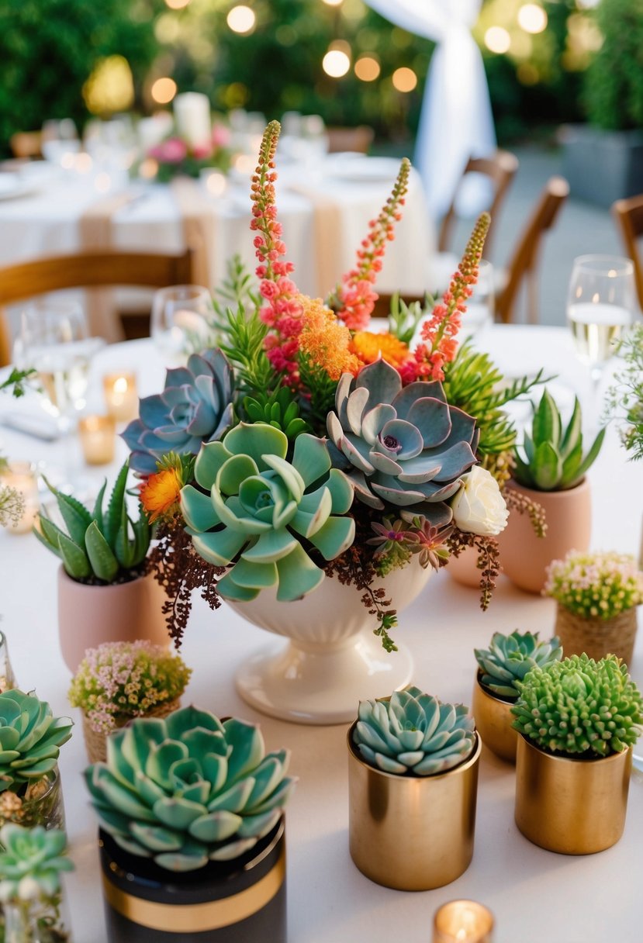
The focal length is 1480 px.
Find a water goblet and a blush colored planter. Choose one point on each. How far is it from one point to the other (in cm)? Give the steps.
Water goblet: at (599, 309), depth ≈ 163.9 cm
Blush colored planter: at (108, 615), depth ≈ 118.6 cm
Difference across the image ≈ 56.3 cm
Depth difference = 163.9 - 118.6 = 45.3 cm
Straight-line distance = √(difference across the image² + depth difference²) = √(56.3² + 45.3²) = 72.3 cm
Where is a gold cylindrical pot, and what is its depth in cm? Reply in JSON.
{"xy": [412, 823], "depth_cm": 99.3}
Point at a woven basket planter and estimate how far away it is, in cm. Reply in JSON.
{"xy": [119, 721], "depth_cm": 109.8}
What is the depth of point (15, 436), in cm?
172.7
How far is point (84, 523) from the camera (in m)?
1.186
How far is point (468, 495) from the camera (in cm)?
105.7
